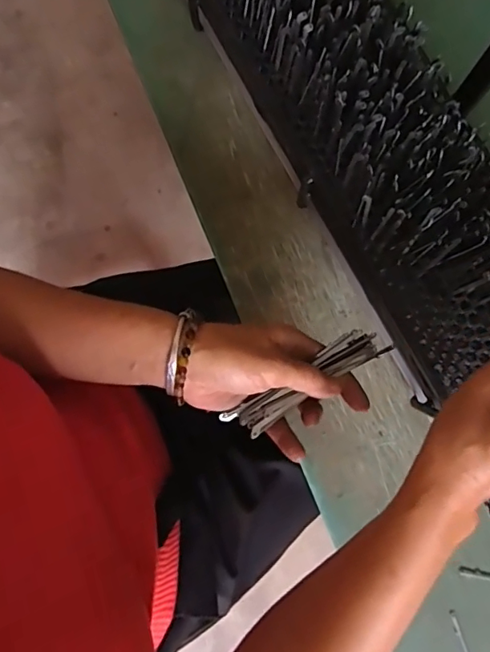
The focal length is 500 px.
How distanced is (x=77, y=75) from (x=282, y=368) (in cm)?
102.5

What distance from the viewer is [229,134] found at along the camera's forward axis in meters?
0.485

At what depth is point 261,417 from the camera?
37.0 cm

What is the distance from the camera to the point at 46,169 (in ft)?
3.680

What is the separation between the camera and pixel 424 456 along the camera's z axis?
29.5 cm

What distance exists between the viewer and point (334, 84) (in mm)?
352

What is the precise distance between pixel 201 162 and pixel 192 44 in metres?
0.123

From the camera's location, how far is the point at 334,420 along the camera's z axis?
0.468 m

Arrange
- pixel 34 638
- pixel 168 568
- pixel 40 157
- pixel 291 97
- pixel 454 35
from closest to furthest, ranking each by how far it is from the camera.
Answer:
pixel 34 638
pixel 291 97
pixel 168 568
pixel 454 35
pixel 40 157

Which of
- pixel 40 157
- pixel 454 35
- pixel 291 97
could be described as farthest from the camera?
pixel 40 157

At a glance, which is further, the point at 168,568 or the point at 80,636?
the point at 168,568

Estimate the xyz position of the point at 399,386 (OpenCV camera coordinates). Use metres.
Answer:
(0.146, 0.055, 0.468)

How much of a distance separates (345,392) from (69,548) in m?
0.199

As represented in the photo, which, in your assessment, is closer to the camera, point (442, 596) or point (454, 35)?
point (442, 596)

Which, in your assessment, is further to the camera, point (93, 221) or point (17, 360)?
point (93, 221)

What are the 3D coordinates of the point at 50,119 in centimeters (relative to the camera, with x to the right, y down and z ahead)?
(-42.4, -45.5, 108.1)

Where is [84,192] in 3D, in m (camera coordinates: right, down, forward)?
(-0.353, -0.301, 1.114)

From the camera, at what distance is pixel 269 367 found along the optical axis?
0.334 meters

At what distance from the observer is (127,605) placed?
30.3cm

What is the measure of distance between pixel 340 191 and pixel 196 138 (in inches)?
6.86

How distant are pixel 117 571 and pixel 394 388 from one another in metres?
0.275

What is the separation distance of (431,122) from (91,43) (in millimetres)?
1041

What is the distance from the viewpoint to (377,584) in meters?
0.292
